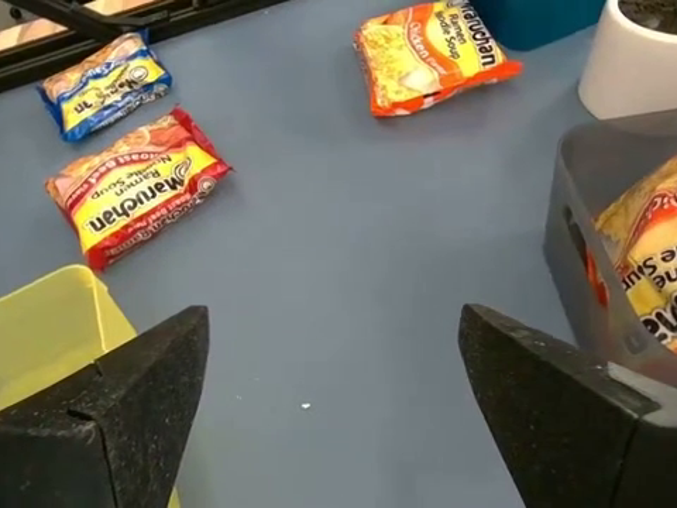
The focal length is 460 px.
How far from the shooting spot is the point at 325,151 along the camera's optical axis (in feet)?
1.271

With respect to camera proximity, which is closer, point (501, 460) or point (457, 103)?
point (501, 460)

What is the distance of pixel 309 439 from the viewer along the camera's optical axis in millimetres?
257

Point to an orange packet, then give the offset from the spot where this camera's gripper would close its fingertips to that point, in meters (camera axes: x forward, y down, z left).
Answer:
[436, 57], offset (0.283, -0.183, -0.079)

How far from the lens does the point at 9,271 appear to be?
36.3 centimetres

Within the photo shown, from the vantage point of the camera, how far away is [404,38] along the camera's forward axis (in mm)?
411

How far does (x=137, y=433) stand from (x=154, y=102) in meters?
0.470

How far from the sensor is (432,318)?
28.9 centimetres

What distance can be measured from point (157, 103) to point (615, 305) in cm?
44.0

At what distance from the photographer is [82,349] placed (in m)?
0.310

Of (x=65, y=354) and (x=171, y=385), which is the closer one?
(x=171, y=385)

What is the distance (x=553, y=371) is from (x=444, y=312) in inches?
8.49

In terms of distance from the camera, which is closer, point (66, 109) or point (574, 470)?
point (574, 470)

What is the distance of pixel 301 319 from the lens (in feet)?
0.985

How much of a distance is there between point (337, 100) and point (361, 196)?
121 millimetres

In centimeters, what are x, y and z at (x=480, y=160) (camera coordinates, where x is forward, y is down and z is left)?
(35.8, -7.1, -10.6)

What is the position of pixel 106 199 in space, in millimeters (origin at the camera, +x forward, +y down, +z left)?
(336, -41, 175)

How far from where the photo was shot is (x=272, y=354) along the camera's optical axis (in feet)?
0.948

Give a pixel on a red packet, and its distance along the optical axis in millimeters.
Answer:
[136, 188], 341 millimeters

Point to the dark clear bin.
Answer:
(587, 270)
